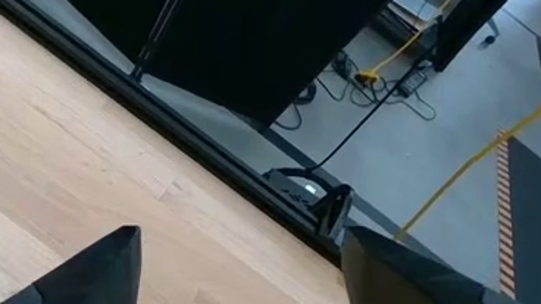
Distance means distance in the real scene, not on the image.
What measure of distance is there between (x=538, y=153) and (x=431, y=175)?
1297 mm

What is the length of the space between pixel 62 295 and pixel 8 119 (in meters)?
0.353

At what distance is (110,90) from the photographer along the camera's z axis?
0.436 m

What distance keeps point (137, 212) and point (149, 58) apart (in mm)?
1316

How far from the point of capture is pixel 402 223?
2.071m

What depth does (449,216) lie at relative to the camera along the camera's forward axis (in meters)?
2.309

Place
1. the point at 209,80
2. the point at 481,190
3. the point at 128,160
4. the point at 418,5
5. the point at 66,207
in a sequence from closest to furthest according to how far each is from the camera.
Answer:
the point at 66,207, the point at 128,160, the point at 209,80, the point at 481,190, the point at 418,5

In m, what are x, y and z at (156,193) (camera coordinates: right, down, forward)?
(-0.101, 0.036, 0.406)

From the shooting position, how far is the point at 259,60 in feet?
5.331

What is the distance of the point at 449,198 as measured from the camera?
2404 mm

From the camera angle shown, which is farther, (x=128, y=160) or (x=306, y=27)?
(x=306, y=27)

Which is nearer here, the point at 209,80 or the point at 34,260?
the point at 34,260

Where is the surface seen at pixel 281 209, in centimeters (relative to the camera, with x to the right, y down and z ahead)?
(0.9, 5.6, 46.6)

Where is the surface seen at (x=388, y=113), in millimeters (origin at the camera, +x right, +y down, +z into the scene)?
(590, -195, 2555)

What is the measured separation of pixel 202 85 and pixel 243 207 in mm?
1308

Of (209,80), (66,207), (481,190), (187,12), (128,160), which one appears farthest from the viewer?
(481,190)

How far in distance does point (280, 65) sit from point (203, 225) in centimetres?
127.8

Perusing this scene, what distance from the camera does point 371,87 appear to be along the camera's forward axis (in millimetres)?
2611

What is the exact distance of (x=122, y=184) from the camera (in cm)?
39.1

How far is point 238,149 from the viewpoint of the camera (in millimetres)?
1737

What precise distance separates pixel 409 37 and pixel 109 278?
310.3cm

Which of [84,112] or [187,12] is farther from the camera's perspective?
[187,12]

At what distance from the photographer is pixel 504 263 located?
2334mm
